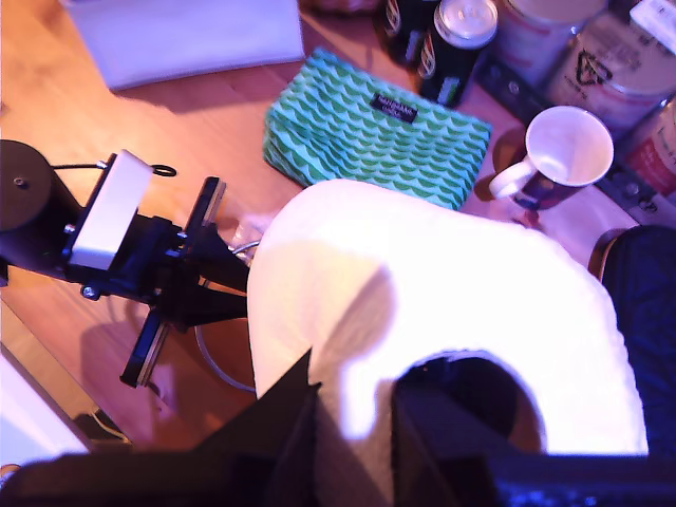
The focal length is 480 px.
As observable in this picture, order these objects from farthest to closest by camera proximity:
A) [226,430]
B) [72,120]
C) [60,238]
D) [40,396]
[72,120]
[40,396]
[60,238]
[226,430]

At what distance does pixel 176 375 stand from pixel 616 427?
432mm

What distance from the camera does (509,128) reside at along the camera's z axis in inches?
21.71

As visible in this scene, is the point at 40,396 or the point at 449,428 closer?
the point at 449,428

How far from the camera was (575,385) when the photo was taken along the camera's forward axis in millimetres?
85

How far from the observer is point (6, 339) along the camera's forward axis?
456 mm

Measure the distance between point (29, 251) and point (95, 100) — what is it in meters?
0.321

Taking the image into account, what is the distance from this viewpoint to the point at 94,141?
0.521m

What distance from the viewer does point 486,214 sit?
52.1cm

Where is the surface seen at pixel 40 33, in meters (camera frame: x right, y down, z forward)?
(-0.357, -0.262, 0.560)

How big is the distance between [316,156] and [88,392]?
1.025 ft

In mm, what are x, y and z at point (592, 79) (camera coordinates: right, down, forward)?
(224, -160, 437)

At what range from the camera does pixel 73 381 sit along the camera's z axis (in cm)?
44.8

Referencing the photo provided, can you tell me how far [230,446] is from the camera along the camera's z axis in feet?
0.254

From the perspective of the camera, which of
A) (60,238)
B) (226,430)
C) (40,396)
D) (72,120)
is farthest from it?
(72,120)

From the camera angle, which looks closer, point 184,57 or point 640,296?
point 640,296

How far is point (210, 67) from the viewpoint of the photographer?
548 millimetres

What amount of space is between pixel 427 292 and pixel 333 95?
482 mm

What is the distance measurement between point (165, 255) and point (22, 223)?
0.103 metres

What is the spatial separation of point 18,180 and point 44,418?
0.889 feet

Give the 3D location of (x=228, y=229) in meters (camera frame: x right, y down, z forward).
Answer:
(-0.122, -0.028, 0.499)

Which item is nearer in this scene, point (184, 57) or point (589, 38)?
point (589, 38)

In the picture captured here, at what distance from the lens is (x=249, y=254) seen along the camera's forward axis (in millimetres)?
490
